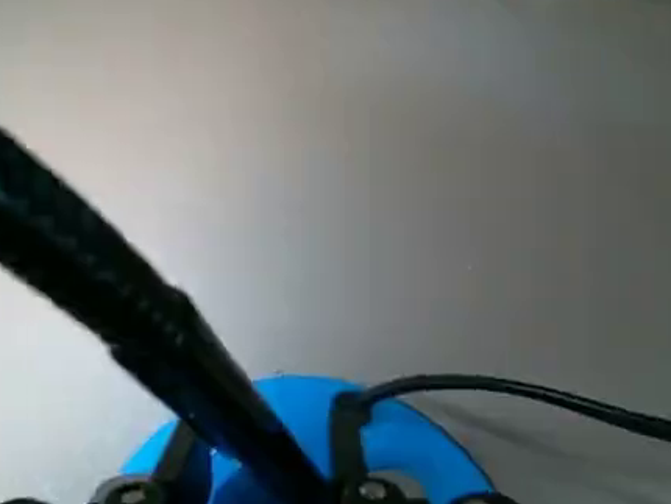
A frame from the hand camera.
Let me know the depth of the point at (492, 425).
It's 189 millimeters away.
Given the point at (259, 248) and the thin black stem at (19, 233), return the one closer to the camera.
The thin black stem at (19, 233) is nearer.
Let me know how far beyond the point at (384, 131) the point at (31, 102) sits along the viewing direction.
Approximately 57 millimeters.
